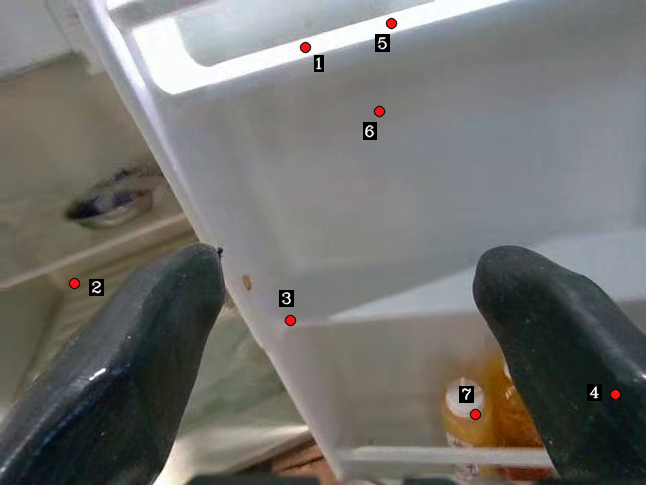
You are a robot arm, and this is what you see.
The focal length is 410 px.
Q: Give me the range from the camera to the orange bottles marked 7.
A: 0.466 m.
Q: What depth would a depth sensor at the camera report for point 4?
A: 0.059 m.
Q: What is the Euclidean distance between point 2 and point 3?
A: 0.628 m.
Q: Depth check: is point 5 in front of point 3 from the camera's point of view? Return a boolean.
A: True
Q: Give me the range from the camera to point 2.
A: 0.812 m.
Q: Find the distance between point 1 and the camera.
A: 0.231 m.
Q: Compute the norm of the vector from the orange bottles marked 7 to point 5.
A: 0.422 m.
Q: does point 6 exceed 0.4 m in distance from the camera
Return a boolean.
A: False
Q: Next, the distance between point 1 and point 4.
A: 0.222 m.
